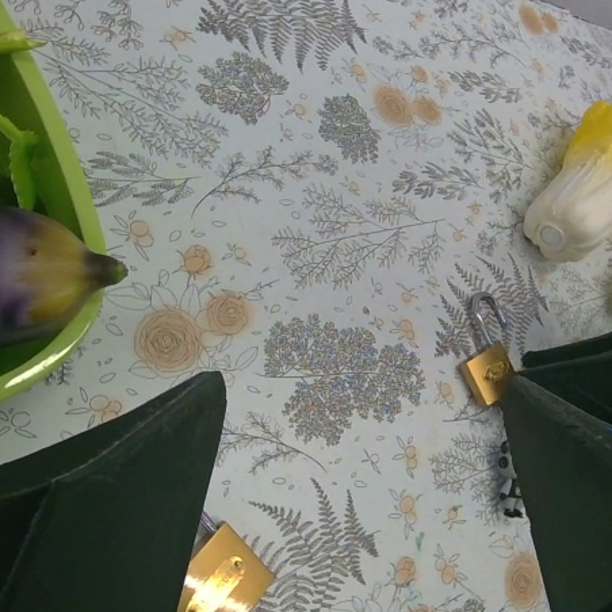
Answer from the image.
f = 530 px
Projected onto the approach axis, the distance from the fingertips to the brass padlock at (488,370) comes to 16.6 centimeters.
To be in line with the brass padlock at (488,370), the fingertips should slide 9.9 centimeters right.
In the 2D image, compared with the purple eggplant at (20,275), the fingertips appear lower.
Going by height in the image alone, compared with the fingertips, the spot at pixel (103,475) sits lower.
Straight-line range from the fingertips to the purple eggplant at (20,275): 13.2 centimeters.
